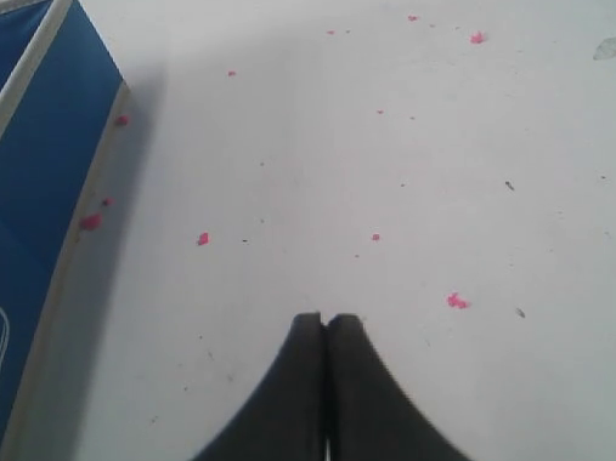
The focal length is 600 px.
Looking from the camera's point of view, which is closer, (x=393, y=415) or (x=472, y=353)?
(x=393, y=415)

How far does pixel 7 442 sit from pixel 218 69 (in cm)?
28.4

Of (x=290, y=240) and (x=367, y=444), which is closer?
(x=367, y=444)

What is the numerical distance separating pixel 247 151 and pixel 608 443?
248mm

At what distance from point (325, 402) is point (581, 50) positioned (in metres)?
0.34

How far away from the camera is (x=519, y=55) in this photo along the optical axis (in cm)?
36.6

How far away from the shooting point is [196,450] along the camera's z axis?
9.99 inches

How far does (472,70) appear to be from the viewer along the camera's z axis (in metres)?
0.37

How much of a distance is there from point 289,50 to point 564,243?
0.838 ft

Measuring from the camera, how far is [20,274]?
0.30 m

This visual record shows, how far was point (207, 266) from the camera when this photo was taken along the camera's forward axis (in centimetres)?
31.9

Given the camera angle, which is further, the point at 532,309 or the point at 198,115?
the point at 198,115

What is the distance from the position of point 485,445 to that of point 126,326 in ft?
0.59

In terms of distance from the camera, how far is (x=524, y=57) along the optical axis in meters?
0.36

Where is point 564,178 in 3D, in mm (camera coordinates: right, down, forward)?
(126, -26, 293)

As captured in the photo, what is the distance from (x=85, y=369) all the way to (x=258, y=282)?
0.302 ft

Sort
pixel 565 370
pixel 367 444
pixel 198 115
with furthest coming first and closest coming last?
pixel 198 115 > pixel 565 370 > pixel 367 444

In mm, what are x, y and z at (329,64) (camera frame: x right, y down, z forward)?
(15, -116, 414)

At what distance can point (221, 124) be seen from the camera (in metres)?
0.40

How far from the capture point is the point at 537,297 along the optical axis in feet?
0.84

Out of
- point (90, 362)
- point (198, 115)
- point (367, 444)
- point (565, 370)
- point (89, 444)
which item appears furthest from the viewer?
point (198, 115)

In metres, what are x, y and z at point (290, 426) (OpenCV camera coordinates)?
(-0.002, 0.025, 0.079)

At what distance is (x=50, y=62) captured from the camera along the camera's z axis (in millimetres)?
357
